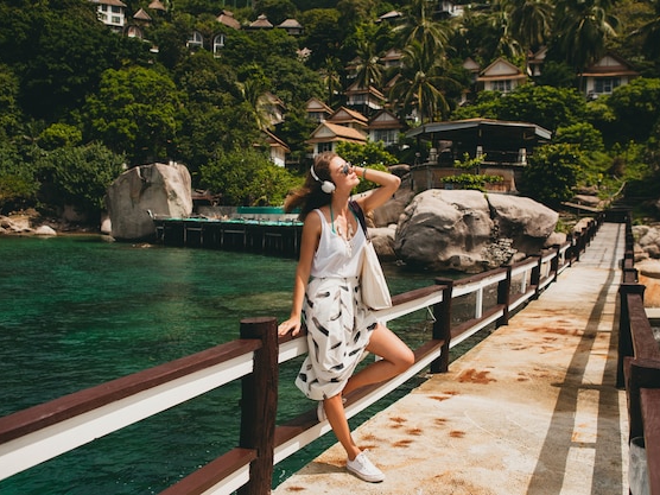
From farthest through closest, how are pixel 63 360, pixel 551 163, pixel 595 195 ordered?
1. pixel 595 195
2. pixel 551 163
3. pixel 63 360

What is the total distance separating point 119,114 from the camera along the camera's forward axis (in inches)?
2286

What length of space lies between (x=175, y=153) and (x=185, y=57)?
2129 cm

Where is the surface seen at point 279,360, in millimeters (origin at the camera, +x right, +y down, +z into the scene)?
(-311, 695, 3512)

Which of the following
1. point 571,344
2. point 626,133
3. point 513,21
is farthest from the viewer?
point 513,21

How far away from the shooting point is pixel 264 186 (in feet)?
181

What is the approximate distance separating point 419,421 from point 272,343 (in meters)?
2.27

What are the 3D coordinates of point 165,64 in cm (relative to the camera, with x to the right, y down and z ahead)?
(-2251, -2503, 7806)

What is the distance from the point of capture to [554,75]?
57468mm

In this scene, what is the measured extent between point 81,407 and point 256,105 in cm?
6615

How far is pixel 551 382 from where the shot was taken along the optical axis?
627 centimetres

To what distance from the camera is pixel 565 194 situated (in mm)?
36094

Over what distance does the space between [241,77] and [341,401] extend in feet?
249

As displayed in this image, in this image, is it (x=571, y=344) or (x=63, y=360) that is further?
(x=63, y=360)

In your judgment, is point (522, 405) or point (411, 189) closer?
point (522, 405)

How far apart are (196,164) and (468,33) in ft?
133

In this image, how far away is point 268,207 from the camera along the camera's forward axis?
175 ft

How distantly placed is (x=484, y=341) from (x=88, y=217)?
54.9 meters

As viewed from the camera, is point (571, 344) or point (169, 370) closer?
point (169, 370)

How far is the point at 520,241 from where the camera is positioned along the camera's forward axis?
2844 centimetres

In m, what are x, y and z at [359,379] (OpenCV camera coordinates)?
(0.21, 0.93, 4.04)

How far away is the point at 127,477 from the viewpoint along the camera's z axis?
23.2 ft

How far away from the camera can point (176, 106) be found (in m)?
60.3
